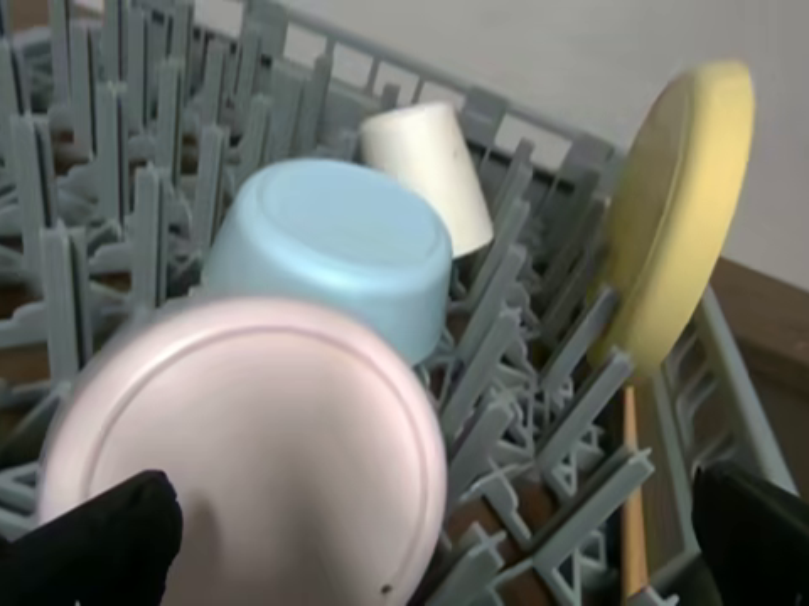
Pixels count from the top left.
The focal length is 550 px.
[INFO] gripper centering move for the pale yellow plate @ column 681, row 182: right by 10.9 cm, up by 1.6 cm
[INFO] planar fingertip move to the white cup @ column 412, row 137: left by 1.0 cm, up by 2.2 cm
[INFO] the white cup @ column 412, row 137 camera depth: 30.5 cm
[INFO] L/R of the light blue bowl @ column 332, row 238 w.r.t. gripper: left
